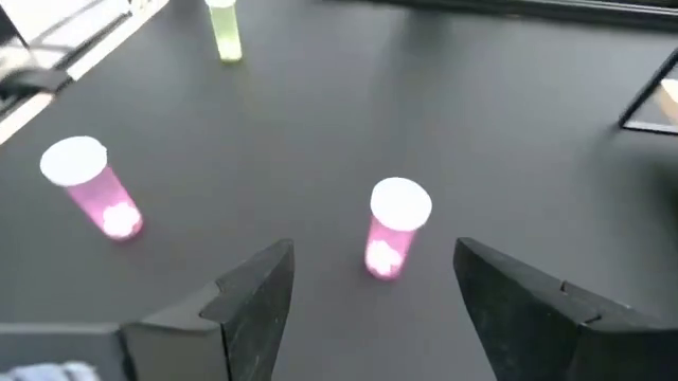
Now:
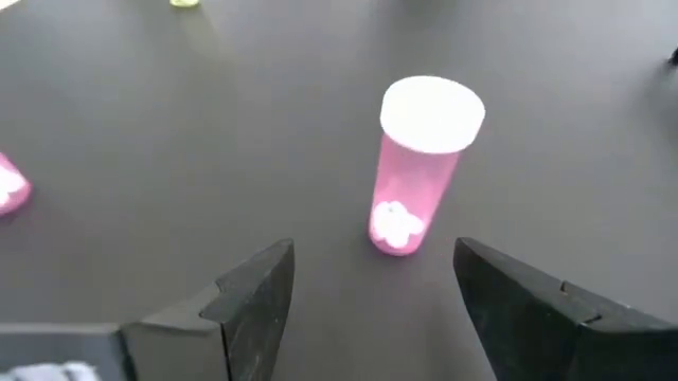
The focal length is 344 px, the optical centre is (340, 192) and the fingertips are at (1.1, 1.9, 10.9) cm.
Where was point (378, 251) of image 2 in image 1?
[371, 276]
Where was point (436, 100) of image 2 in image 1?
[404, 196]
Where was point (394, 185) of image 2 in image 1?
[381, 232]
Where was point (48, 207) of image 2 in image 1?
[154, 234]
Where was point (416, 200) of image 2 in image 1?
[396, 241]
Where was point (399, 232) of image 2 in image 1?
[384, 263]
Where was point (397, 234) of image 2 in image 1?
[383, 265]
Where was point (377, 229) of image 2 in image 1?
[369, 260]
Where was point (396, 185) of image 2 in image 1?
[383, 232]
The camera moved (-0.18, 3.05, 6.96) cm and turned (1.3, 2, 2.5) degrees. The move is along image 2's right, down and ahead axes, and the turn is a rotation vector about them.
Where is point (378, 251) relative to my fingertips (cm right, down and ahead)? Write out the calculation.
Match in image 1: (371, 276)
Lens distortion: small
Without the rotation = (371, 276) rotated by (-1.3, -2, -2.5) degrees = (363, 283)
Shift in y = 283 - 251 = 32 px
Pixels from centre = 283 - 192 = 91 px
Depth = (focal length * move down - pixels from centre * move ahead) / shift = (344 * 3.05 - 91 * 6.96) / 32 = (1049.2 - 633.36) / 32 = 415.84 / 32 = 13.0 cm
Right of the camera = (x - centre x) * depth / focal length = (378 - 340) * 13.0 / 344 = 1.4 cm
Down from the camera = (y - centre y) * depth / focal length = (251 - 192) * 13.0 / 344 = 2.2 cm
Offset = (right, down, depth) - fingertips = (1.4, 2.2, 13.0) - (1.1, 1.9, 10.9) = (0.3, 0.3, 2.1) cm
Is that point where the fingertips would close? no
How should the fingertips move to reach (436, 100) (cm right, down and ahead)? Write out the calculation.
Match in image 1: (404, 196)
Lens distortion: small
Without the rotation = (404, 196) rotated by (-1.3, -2, -2.5) degrees = (392, 201)
Shift in y = 201 - 100 = 101 px
Pixels from centre = 201 - 192 = 9 px
Depth = (focal length * move down - pixels from centre * move ahead) / shift = (344 * 3.05 - 9 * 6.96) / 101 = (1049.2 - 62.64) / 101 = 986.56 / 101 = 9.8 cm
Right of the camera = (x - centre x) * depth / focal length = (436 - 340) * 9.8 / 344 = 2.7 cm
Down from the camera = (y - centre y) * depth / focal length = (100 - 192) * 9.8 / 344 = -2.6 cm
Offset = (right, down, depth) - fingertips = (2.7, -2.6, 9.8) - (1.1, 1.9, 10.9) = (1.6, -4.5, -1.1) cm
Is that point where the fingertips would close? no
